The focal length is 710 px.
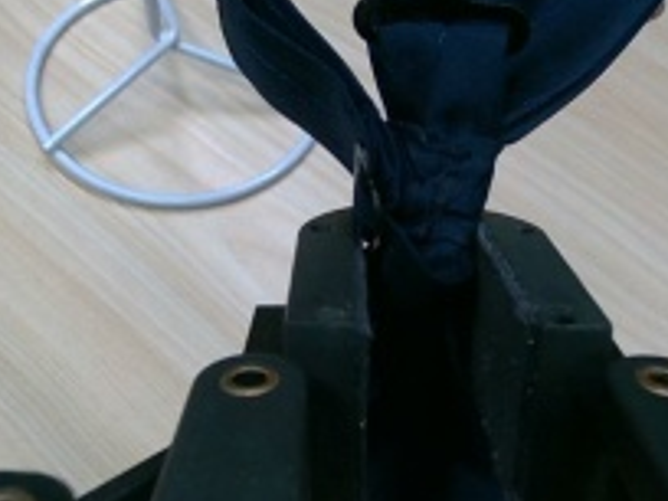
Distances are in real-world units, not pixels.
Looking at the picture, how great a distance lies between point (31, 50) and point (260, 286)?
161 mm

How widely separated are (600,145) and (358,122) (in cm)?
29.2

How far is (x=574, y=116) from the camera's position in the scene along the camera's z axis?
352 millimetres

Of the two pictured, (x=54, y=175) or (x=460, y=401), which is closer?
(x=460, y=401)

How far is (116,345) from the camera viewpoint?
27.1cm

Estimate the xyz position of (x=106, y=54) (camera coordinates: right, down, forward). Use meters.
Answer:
(-0.107, -0.093, 0.336)

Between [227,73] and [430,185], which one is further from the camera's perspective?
[227,73]

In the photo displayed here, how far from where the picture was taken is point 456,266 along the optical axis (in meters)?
0.090

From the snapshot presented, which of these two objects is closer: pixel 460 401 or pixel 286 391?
pixel 286 391

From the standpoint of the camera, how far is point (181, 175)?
311 millimetres

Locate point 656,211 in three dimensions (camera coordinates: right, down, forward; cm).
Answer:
(15.2, -1.9, 33.1)

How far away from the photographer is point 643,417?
0.064m

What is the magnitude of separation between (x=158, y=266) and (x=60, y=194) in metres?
0.054

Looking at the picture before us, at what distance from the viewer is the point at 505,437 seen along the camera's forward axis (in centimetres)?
8.0

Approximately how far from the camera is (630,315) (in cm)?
30.3

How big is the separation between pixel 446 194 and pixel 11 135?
27.3cm

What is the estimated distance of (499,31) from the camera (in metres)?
0.080
